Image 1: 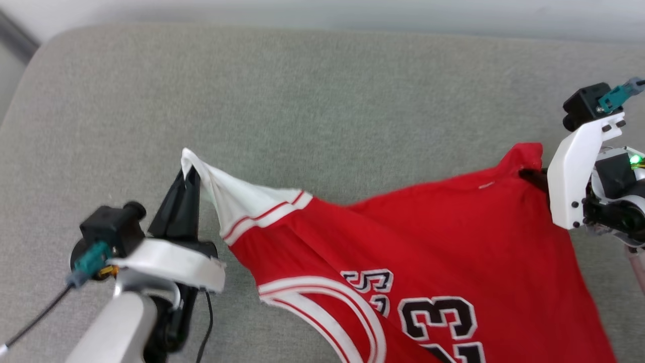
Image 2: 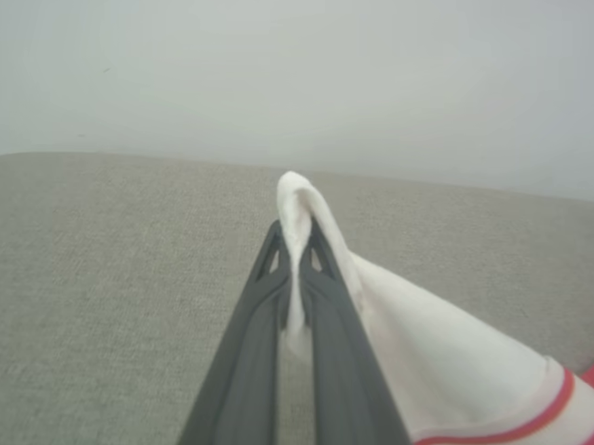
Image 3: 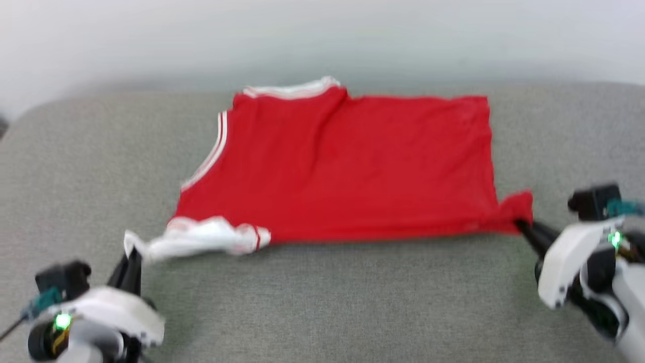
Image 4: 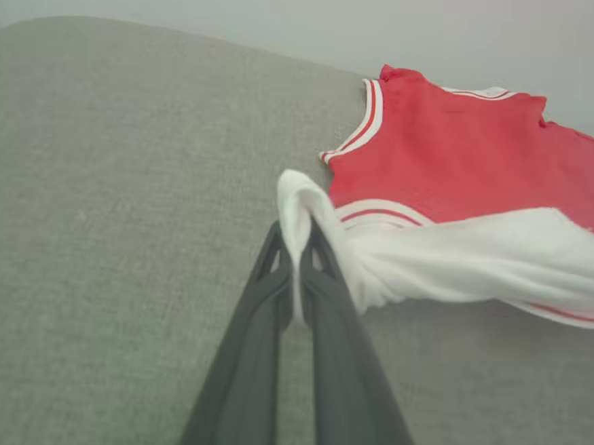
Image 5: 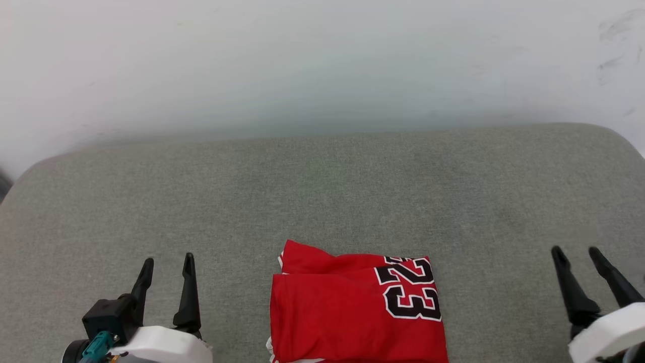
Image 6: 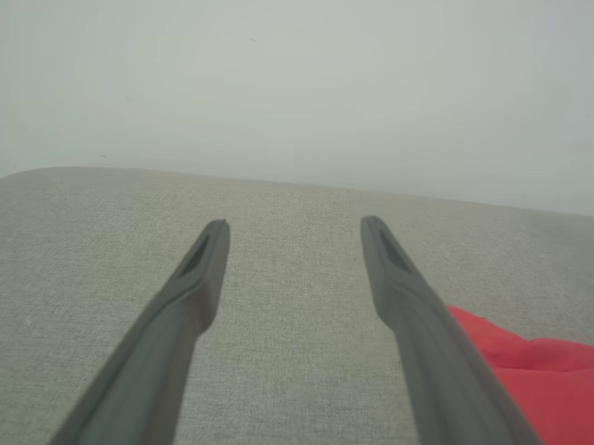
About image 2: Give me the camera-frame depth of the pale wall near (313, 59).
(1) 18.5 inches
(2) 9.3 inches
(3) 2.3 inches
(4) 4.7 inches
(1) 18.5 inches

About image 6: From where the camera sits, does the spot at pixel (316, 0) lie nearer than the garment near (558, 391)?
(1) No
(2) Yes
(1) No

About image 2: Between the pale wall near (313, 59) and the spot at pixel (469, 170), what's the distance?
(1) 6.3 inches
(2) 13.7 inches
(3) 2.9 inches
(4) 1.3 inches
(2) 13.7 inches

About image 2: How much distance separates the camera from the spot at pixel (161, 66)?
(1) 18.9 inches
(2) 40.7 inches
(1) 18.9 inches

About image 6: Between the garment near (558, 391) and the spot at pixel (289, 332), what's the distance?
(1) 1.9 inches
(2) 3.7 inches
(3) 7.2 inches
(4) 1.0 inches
(3) 7.2 inches

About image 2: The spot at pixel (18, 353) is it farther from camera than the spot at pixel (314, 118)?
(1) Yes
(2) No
(2) No

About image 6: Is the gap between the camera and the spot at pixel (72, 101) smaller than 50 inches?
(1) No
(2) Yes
(2) Yes

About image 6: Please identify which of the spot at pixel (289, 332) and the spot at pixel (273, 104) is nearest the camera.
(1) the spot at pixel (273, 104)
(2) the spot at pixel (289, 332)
(2) the spot at pixel (289, 332)

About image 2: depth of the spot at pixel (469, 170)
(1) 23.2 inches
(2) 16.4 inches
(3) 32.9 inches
(1) 23.2 inches

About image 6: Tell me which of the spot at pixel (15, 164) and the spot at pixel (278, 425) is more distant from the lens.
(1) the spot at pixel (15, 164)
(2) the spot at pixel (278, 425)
(1) the spot at pixel (15, 164)

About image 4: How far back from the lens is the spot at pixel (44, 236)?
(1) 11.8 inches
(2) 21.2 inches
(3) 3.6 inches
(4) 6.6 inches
(4) 6.6 inches

